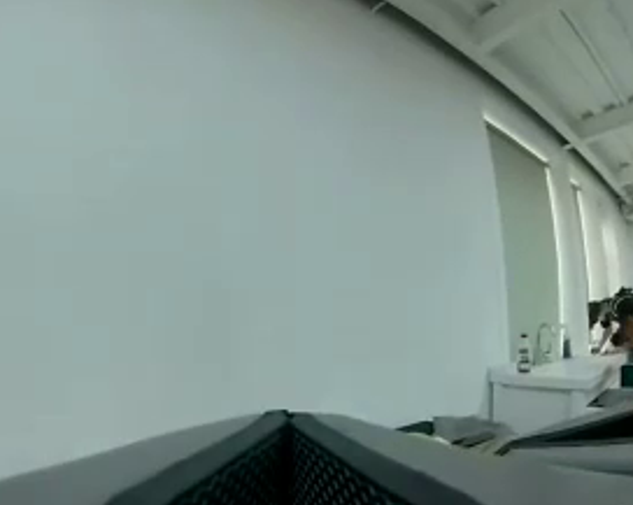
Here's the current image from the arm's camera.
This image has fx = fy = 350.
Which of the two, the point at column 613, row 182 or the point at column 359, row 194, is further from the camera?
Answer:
The point at column 613, row 182
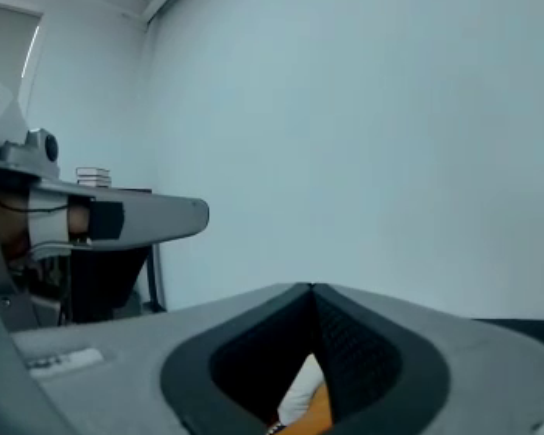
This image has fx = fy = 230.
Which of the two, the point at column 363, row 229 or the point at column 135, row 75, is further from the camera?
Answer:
The point at column 135, row 75
